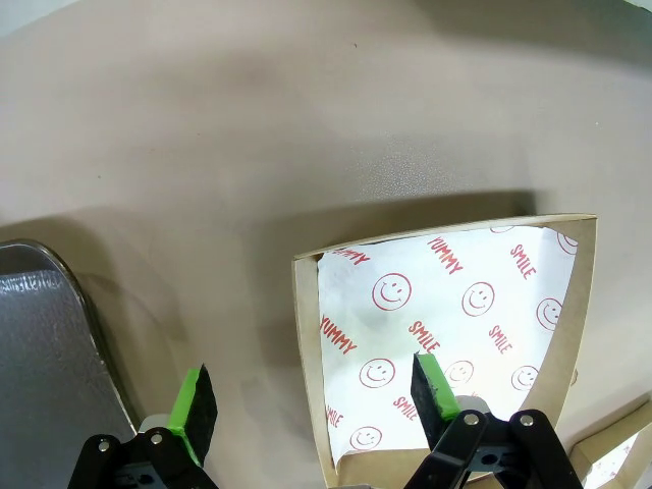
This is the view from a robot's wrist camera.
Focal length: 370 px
Q1. Can you tell how far the point at column 451, row 59 is from the camera, in millimeters? Roughly is fine.
A1. 139 millimeters

Q2. dist the point at column 411, row 246 to the unfilled box at column 458, row 295, in millimeters? Roughly is fine.
A2. 37 millimeters

Q3. What distance is the point at column 273, row 339 from the camera at, in millimeters? Roughly is fine.
A3. 166 millimeters

Q4. is the point at column 409, row 454 more distant from the lens than the point at column 45, row 303
Yes or no?
A4. yes

